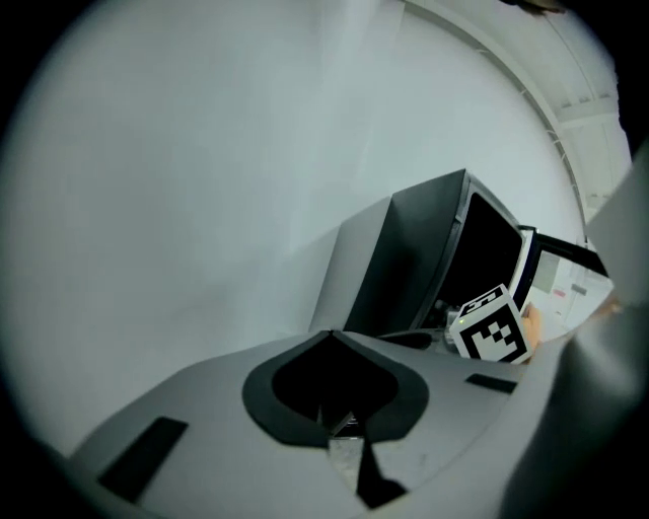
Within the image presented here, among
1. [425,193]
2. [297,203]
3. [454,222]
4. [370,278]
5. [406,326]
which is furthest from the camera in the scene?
[370,278]

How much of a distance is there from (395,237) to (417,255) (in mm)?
143

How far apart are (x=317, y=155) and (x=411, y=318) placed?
0.553 meters

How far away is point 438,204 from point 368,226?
0.315m

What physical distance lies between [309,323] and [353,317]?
18.6 cm

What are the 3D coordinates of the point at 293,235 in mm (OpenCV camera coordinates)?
(-120, -77, 524)

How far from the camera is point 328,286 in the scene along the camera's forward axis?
0.653 m

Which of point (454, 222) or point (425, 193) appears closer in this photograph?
point (454, 222)

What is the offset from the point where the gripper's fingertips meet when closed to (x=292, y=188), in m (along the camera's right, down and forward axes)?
(-0.116, -0.268, 0.329)

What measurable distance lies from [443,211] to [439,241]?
72 mm

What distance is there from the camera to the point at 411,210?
0.418 m

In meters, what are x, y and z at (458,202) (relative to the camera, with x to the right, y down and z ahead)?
(0.264, -0.112, 0.243)

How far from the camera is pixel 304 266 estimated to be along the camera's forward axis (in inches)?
21.73

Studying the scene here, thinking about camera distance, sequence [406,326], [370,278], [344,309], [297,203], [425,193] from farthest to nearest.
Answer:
[344,309] > [370,278] > [297,203] > [425,193] > [406,326]

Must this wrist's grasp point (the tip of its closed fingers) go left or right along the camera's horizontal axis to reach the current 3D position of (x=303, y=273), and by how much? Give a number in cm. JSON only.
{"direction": "left", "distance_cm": 9.7}

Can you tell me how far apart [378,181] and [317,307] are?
0.599 meters

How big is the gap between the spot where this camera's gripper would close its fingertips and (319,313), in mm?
611

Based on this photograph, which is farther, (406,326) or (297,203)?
(297,203)

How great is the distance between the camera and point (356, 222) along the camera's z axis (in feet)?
1.959

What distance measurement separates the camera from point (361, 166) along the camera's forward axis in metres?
0.541

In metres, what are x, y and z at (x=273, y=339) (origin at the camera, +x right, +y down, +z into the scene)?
(-0.236, 0.353, 0.596)

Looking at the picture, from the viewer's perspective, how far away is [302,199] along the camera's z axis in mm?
497

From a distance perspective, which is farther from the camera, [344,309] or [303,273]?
[344,309]

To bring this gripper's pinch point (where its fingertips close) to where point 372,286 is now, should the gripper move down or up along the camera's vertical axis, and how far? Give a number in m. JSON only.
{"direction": "down", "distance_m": 0.053}

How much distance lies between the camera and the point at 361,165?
0.540 meters

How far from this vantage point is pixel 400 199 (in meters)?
0.505

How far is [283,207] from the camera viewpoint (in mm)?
449
